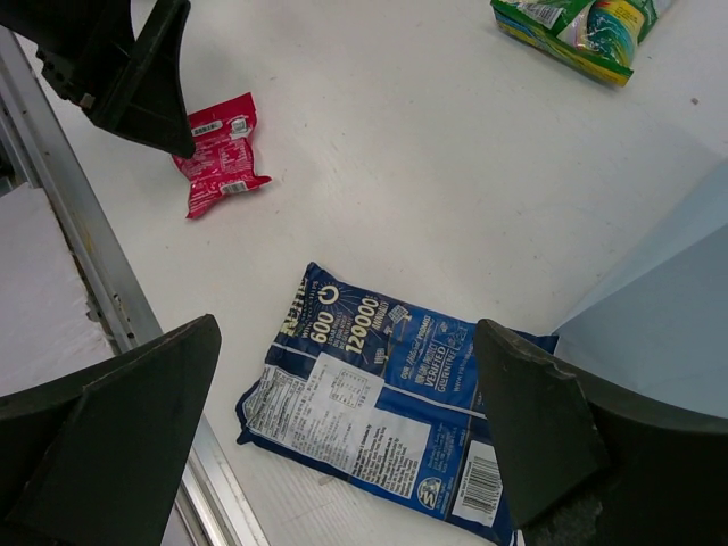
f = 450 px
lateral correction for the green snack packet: right
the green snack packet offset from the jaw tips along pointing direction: 30.7 centimeters
